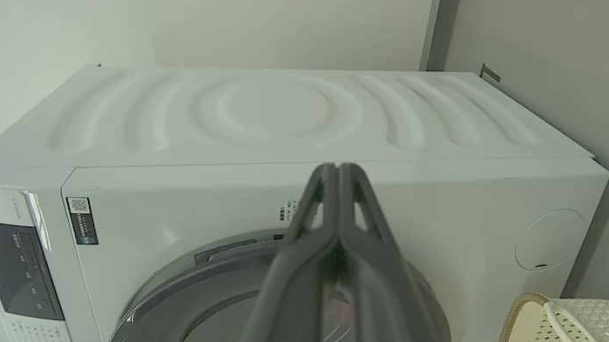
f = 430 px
How far into the scene is the spot at 82,238, counting from the camera?
About 419mm.
Give the depth of the spot at 167,221 relative to the camera.
About 414mm.
Is the spot at 138,265 less than 1000mm out from the lens?
Yes.
Judging from the image, how far is the spot at 111,272 from the spot at 138,265?
About 29mm.
How far away does the spot at 62,200 sit from the point where this was shot?
About 398mm.
I'm checking: the spot at 539,192 further than 1000mm from the camera?
No.
At what distance from the camera does the spot at 111,272 appear?
About 441mm.
